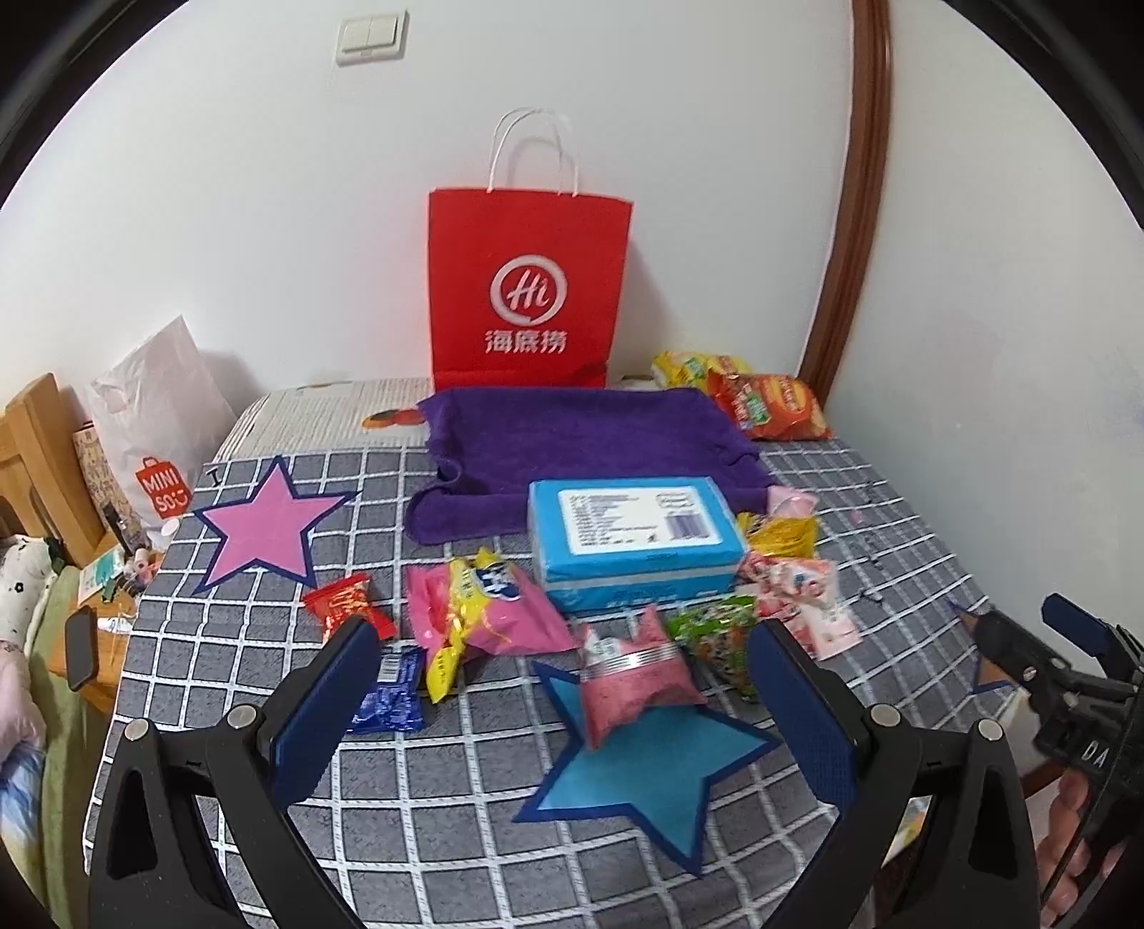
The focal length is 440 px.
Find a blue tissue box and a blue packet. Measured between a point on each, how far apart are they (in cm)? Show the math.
Blue tissue box: at (613, 543), depth ≈ 30.1 cm
Blue packet: at (391, 704), depth ≈ 22.7 cm
Difference across the image ≈ 16.5 cm
Depth difference = 30.1 - 22.7 = 7.4 cm
Distance = √(difference across the image² + depth difference²) = √(16.5² + 7.4²) = 18.1 cm
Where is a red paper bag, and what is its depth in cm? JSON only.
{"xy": [526, 269], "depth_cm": 44.0}
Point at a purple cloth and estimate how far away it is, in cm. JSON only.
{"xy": [494, 440], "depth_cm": 48.1}
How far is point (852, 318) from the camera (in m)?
0.651
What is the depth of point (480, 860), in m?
0.172
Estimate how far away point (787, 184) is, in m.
0.524
